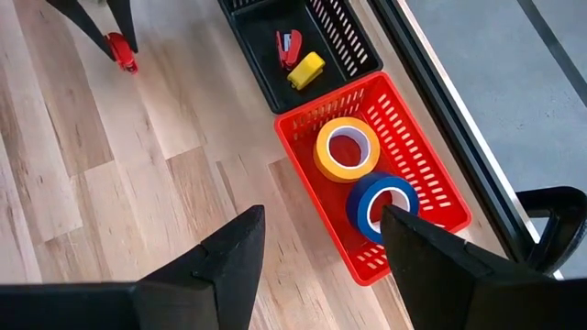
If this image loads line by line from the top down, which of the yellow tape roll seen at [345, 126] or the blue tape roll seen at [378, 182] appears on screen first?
the yellow tape roll
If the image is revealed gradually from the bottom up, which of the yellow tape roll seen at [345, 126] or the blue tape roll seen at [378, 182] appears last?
the yellow tape roll
